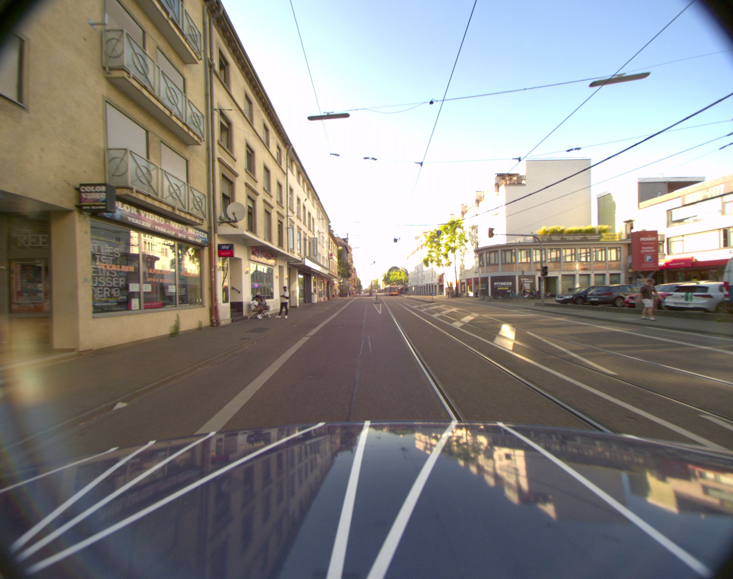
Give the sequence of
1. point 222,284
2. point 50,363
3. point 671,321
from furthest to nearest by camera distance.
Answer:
point 222,284 > point 671,321 > point 50,363

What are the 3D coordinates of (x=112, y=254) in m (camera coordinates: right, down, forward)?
(-6.78, -1.01, 6.83)

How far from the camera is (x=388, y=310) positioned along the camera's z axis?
15.1m

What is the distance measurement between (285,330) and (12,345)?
7.25 m

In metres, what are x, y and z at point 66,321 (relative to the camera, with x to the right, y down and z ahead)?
(-6.47, 0.61, 5.52)

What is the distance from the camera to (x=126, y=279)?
723 cm

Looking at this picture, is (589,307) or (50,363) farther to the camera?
(589,307)

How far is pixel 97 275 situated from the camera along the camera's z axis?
21.0ft

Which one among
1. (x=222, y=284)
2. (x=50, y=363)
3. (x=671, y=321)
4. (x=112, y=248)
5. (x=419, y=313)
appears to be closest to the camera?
(x=50, y=363)

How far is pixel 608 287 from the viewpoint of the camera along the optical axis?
631 inches

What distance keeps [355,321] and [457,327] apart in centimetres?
696

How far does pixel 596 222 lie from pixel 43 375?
43.0m

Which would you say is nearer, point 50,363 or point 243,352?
point 50,363

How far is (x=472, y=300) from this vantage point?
20648mm

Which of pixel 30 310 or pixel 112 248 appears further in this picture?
pixel 112 248

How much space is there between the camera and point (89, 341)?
19.1 ft

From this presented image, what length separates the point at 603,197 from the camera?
3471 centimetres

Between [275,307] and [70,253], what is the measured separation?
481 inches

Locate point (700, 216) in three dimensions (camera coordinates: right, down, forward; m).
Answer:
(32.08, -7.29, 24.83)

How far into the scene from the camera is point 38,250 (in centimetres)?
555

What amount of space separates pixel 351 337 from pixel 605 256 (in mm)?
35552

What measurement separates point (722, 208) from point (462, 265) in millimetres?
31312

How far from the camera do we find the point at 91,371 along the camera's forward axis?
518 centimetres
